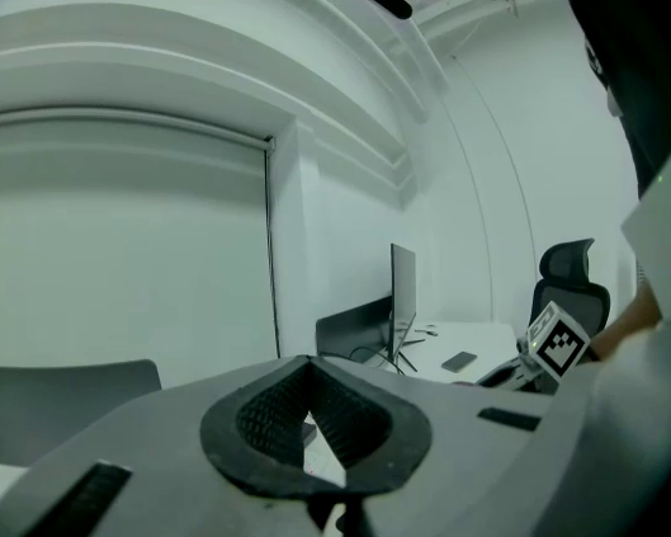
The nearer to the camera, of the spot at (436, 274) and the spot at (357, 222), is the spot at (357, 222).
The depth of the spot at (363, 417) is 6.7 cm.
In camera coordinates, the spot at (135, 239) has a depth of 38.9 cm.
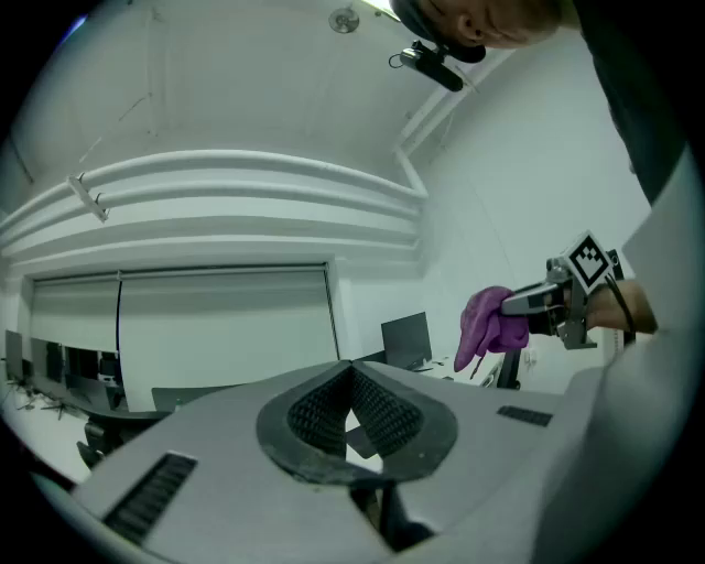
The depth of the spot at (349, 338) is 112.4 cm.
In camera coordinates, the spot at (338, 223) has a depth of 121.7 cm.
